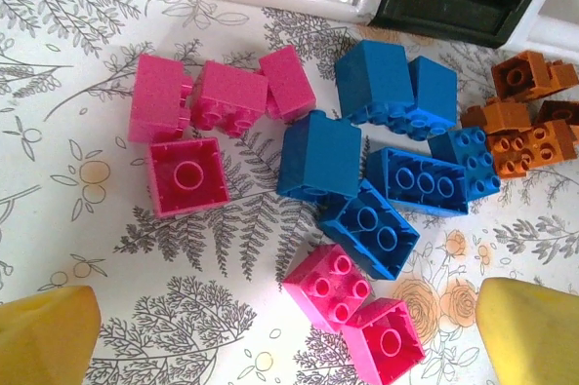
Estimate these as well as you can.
Suppose the image is rotated 180 degrees. Which of the pink square plastic brick located at (327, 286) or the blue brick located at (320, 156) would end up nearer the top edge?
the pink square plastic brick
If the image is revealed gradually from the bottom up, which of the blue brick located at (320, 156) or the pink square plastic brick located at (327, 286) appears last?
the blue brick
